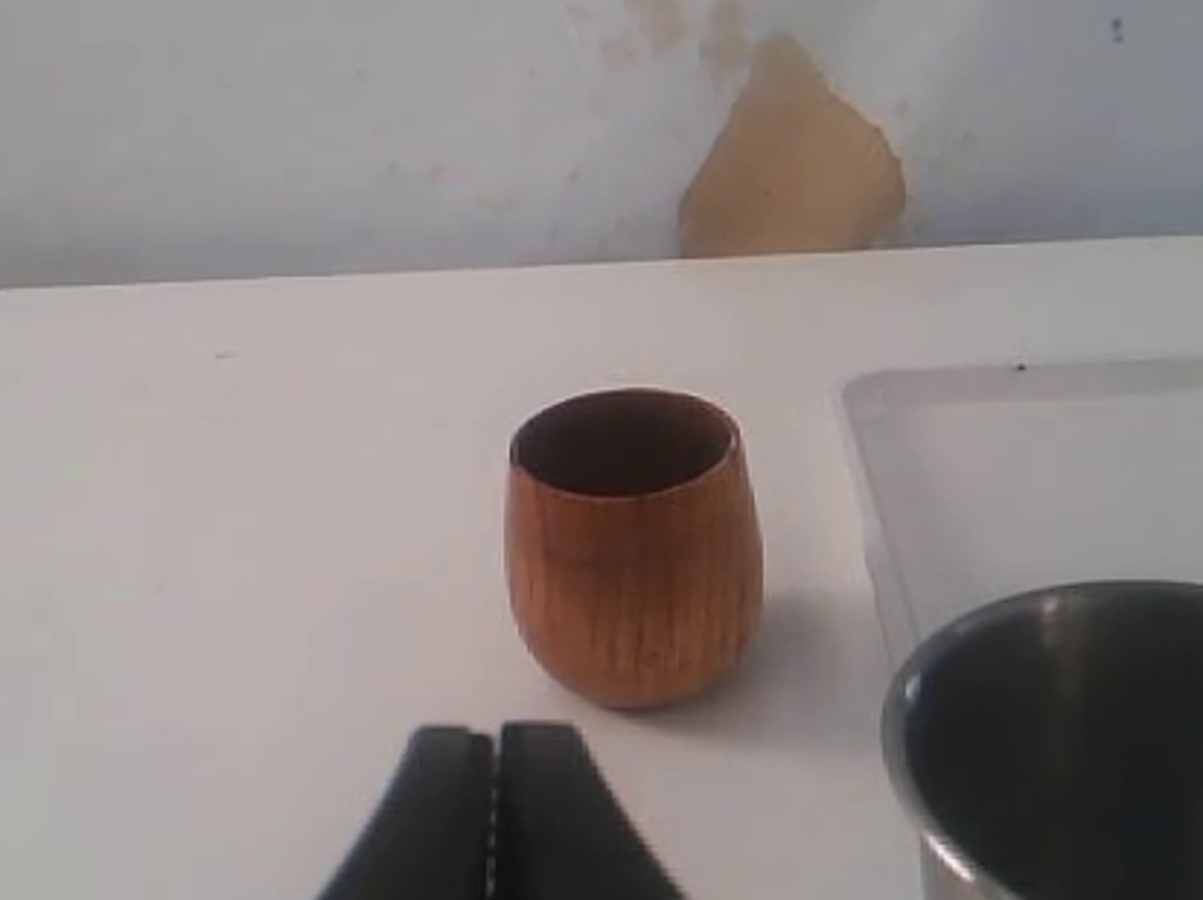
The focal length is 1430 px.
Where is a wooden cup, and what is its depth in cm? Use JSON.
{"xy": [624, 546], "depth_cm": 38.2}
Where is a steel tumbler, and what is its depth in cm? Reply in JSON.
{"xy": [1157, 869], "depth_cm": 28.2}
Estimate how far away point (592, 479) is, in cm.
43.2
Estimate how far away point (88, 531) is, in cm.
54.3
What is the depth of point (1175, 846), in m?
0.279
